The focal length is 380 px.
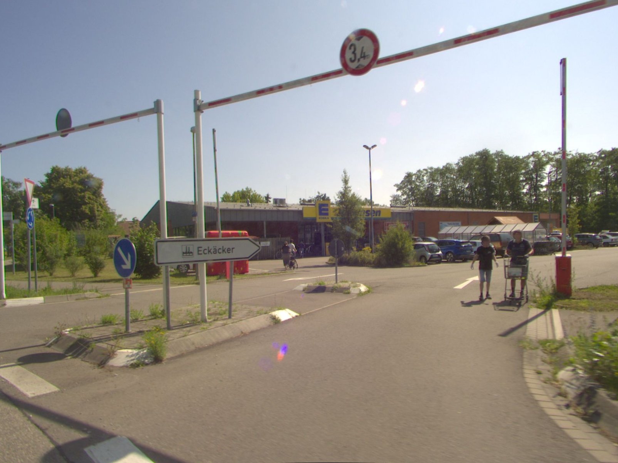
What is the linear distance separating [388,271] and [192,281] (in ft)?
35.5

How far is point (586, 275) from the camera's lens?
1492 cm

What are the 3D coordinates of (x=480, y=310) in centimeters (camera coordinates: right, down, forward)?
(388, 171, 834)

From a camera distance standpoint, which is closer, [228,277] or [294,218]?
[228,277]

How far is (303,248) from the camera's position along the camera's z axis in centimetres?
3643

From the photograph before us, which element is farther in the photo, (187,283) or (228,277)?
(228,277)

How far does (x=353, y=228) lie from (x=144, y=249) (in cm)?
1535

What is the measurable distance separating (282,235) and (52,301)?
109 feet

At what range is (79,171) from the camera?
177 feet

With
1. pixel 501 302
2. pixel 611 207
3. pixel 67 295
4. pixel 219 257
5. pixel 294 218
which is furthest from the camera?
pixel 611 207

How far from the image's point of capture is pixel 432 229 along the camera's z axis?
56367mm

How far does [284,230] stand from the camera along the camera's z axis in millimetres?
43429

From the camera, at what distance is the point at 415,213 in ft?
179

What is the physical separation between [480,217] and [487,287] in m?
58.1

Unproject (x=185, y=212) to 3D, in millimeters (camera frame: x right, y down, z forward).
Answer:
(-13323, -2018, 42002)

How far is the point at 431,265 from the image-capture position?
2522 cm

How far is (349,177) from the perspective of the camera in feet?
95.9

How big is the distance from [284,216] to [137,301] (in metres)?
27.3

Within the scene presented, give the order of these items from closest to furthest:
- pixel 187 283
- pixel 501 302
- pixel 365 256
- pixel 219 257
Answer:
pixel 219 257, pixel 501 302, pixel 187 283, pixel 365 256

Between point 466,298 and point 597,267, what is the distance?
41.4 ft

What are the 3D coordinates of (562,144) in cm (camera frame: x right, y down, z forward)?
(659, -218, 956)

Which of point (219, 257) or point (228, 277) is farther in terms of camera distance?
point (228, 277)

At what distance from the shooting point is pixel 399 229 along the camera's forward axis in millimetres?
24775
